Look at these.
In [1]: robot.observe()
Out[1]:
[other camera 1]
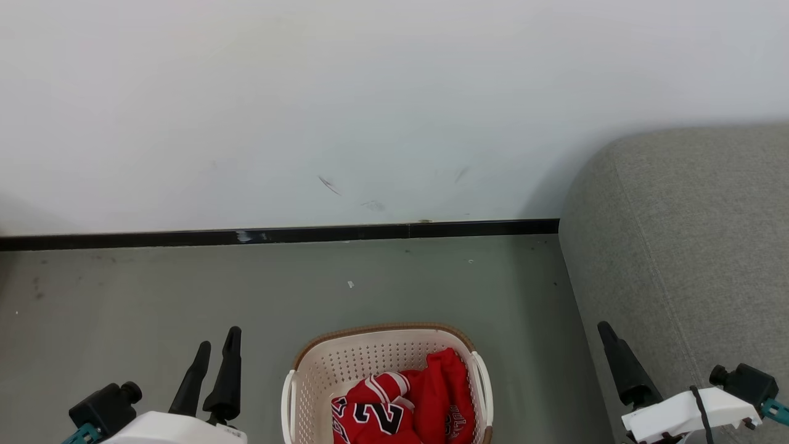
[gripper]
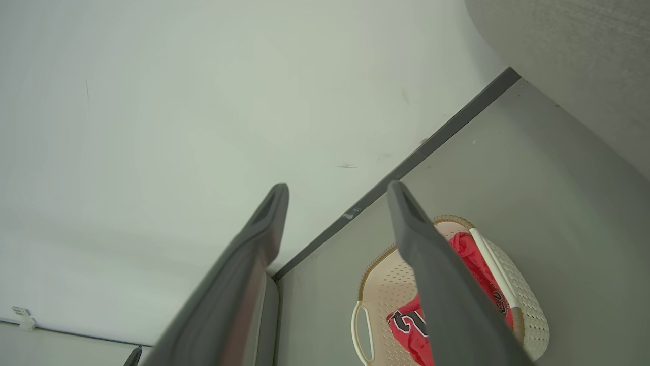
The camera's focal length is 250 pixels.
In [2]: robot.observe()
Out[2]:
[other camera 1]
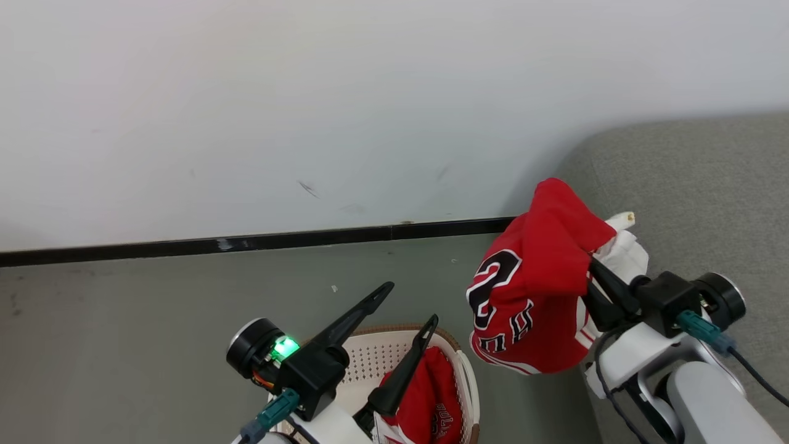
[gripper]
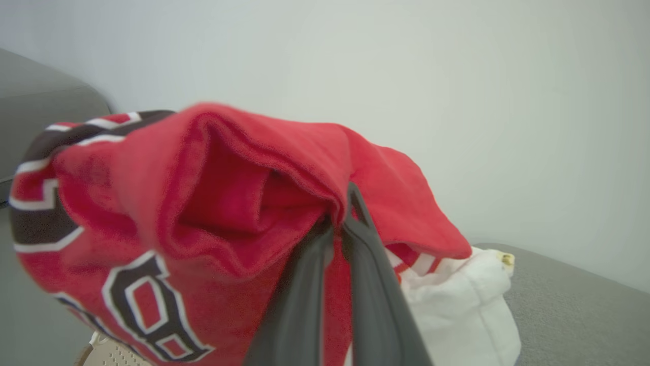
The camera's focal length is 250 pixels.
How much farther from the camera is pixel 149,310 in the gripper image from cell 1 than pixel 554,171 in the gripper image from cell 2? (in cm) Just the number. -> 88.7
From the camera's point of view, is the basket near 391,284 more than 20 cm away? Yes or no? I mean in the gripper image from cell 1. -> Yes.
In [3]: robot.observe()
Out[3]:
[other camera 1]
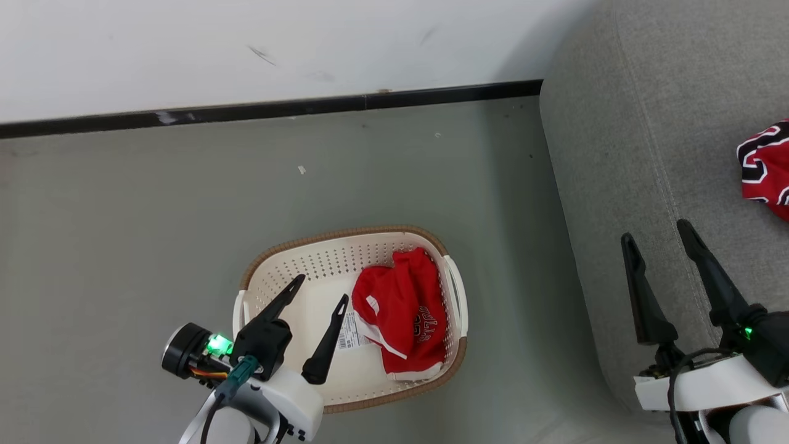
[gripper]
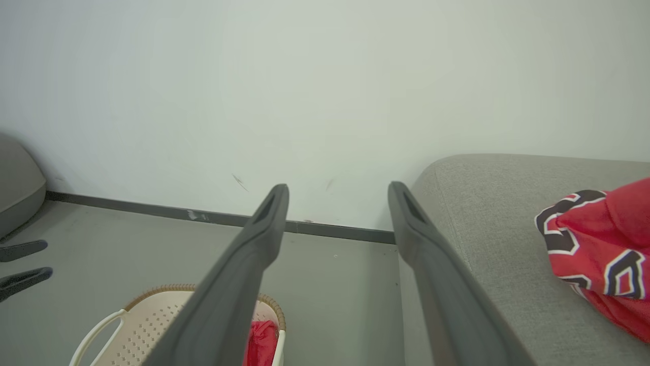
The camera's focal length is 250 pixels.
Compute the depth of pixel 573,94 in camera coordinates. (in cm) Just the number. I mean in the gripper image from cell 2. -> 37.1
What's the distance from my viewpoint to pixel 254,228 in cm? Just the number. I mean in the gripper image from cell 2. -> 7.6
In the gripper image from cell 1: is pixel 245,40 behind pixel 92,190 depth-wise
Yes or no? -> No.
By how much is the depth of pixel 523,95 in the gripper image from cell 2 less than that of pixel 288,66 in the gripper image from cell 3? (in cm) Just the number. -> 9.5
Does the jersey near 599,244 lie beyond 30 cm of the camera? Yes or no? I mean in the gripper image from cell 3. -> No.
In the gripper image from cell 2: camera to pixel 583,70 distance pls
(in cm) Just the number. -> 35.4
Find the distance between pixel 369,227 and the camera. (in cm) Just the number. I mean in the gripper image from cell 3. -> 70.9
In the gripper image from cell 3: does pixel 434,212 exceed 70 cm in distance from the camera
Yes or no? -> No.
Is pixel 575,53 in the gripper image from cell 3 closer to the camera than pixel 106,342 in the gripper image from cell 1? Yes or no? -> Yes.
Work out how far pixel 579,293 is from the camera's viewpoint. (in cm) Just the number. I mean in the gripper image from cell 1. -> 35.2
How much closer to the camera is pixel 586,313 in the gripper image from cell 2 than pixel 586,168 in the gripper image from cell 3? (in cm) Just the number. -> 5.2
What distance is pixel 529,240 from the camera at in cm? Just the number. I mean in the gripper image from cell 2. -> 48.2
